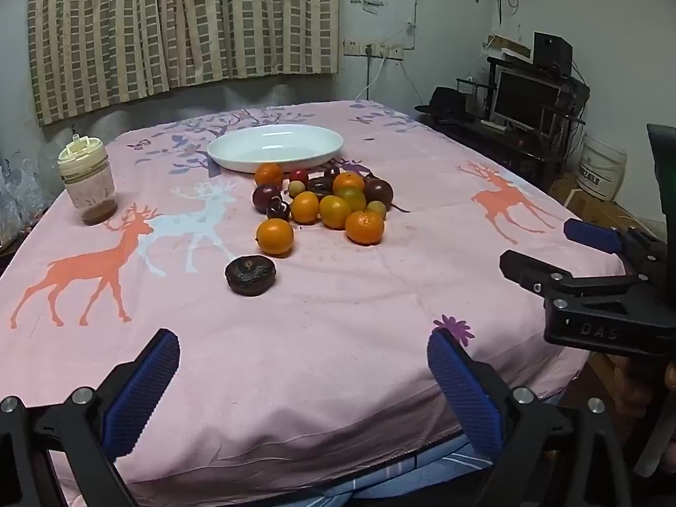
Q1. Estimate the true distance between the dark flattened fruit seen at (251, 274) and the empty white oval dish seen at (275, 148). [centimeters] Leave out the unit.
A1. 40.4

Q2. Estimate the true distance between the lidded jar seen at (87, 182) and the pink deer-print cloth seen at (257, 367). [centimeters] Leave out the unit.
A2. 36.0

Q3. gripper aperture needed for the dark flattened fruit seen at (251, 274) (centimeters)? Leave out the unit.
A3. 4.6

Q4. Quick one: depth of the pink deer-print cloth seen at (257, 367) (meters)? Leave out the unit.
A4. 0.200

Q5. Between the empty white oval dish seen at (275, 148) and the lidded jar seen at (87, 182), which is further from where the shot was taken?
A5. empty white oval dish

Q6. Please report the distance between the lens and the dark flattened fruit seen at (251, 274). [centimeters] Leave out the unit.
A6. 26.9

